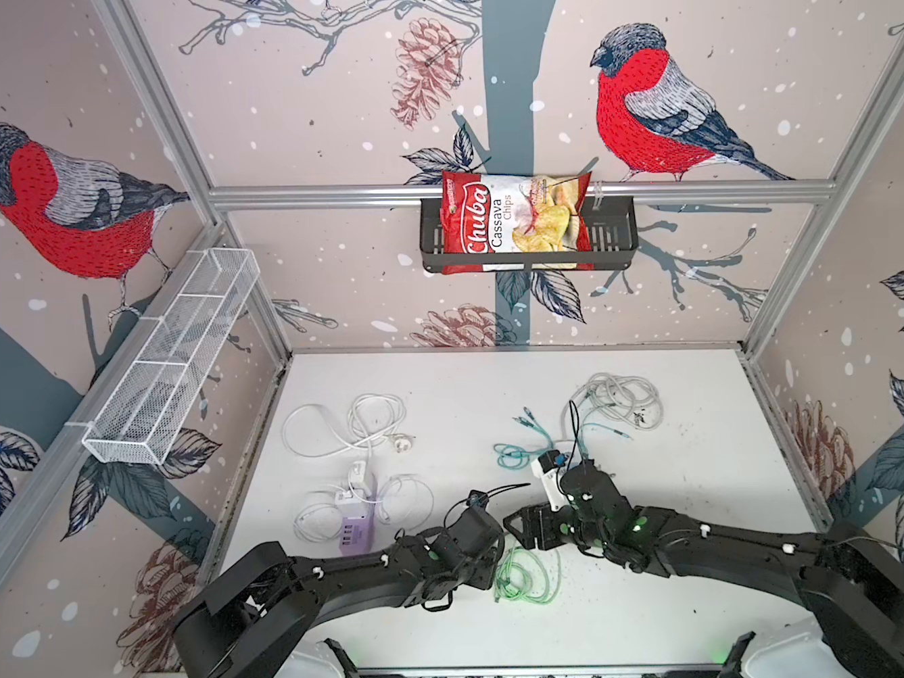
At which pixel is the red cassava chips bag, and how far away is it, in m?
(493, 212), 0.908 m
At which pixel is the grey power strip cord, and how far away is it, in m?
(633, 401), 1.132 m
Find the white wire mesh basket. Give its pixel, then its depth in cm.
(143, 409), 72.6 cm
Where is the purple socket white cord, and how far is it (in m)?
(376, 420), 1.103 m
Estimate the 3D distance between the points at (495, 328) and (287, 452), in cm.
57.4
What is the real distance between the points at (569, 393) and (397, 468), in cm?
42.9
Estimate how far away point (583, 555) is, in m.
0.754
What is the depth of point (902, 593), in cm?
45.3
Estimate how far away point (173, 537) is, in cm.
86.7
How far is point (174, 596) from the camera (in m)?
0.862
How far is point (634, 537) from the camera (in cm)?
62.9
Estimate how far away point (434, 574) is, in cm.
61.7
